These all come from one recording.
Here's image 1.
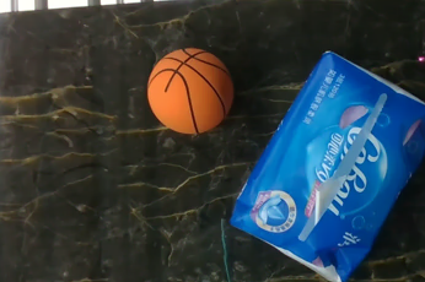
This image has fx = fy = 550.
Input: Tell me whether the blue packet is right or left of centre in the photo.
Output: right
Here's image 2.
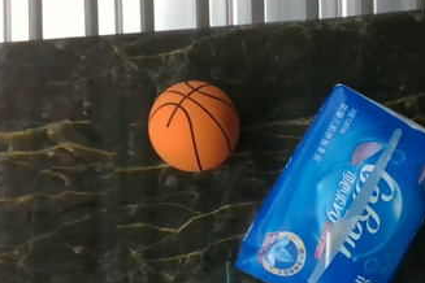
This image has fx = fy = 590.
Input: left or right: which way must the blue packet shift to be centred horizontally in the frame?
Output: left
